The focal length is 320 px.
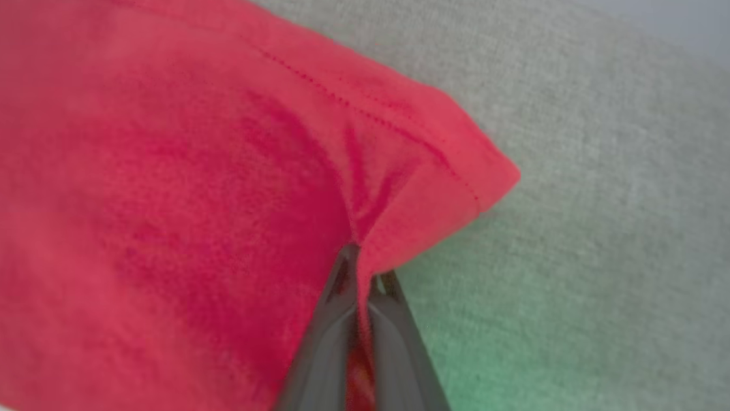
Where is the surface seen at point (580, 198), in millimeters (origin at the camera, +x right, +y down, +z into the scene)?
(78, -3, 119)

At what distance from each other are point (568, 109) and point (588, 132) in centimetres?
1.2

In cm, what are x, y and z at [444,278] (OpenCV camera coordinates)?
(2.7, 2.5, 11.2)

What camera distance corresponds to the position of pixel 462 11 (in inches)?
5.13

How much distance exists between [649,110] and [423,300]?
12.0 centimetres

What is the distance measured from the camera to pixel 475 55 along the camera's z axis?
5.02 inches

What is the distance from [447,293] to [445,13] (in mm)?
110

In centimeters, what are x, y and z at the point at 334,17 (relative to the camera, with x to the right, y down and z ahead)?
(-1.2, -7.4, 12.5)

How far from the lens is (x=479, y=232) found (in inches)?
4.50

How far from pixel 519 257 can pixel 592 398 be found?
56 millimetres

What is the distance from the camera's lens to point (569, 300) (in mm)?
115

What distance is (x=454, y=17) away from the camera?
0.130 m

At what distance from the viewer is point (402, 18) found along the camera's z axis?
0.418 ft

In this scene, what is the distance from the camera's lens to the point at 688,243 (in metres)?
0.123

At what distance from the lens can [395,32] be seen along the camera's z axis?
126 mm

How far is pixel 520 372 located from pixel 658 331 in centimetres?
5.7

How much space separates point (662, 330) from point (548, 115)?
90mm

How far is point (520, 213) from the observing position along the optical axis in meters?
0.116
